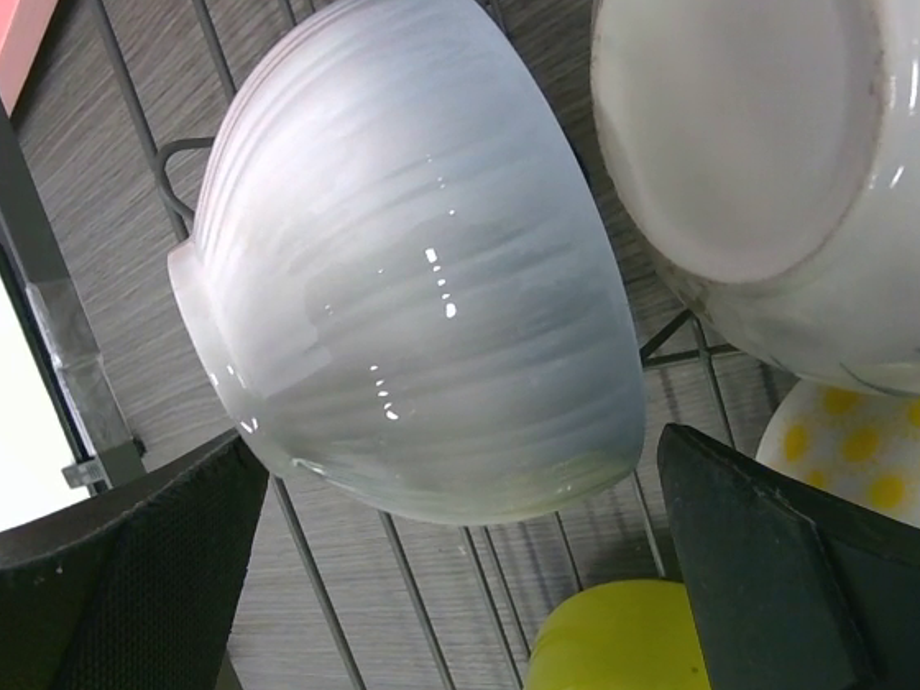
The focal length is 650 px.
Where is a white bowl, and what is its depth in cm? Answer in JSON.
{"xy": [398, 288], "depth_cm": 9.4}
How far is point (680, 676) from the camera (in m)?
0.171
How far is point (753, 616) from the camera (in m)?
0.102
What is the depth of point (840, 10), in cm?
6.7
